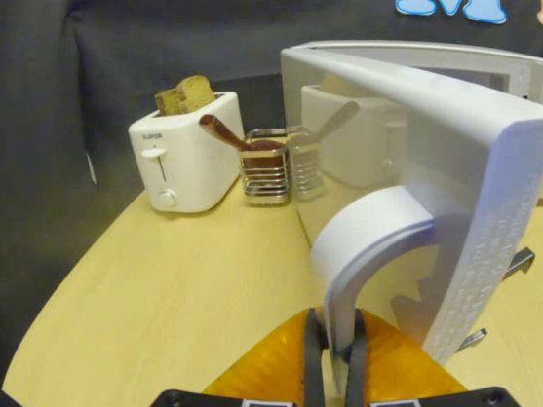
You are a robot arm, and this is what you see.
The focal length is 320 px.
camera depth of the rack:
46.8 centimetres
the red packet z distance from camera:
not in the image
the point at (530, 98) camera distance:
30.5 centimetres
the toaster range from camera:
44.4 centimetres
can see the door handle:
yes
